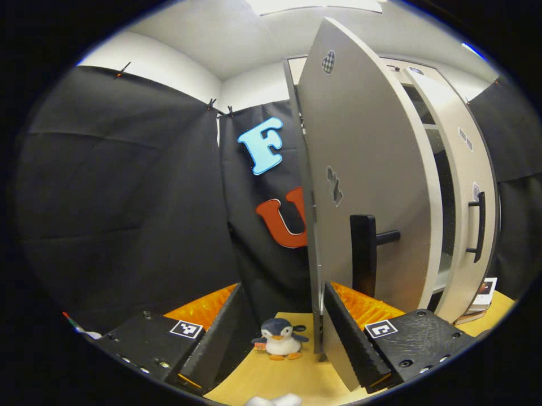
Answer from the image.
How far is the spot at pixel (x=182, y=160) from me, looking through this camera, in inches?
29
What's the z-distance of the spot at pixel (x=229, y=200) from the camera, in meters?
0.97
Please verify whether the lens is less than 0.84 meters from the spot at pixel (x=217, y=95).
No
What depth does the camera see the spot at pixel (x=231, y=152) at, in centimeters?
97
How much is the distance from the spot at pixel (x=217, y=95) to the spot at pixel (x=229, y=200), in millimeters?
1281
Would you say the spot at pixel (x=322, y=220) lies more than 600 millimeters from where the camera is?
No
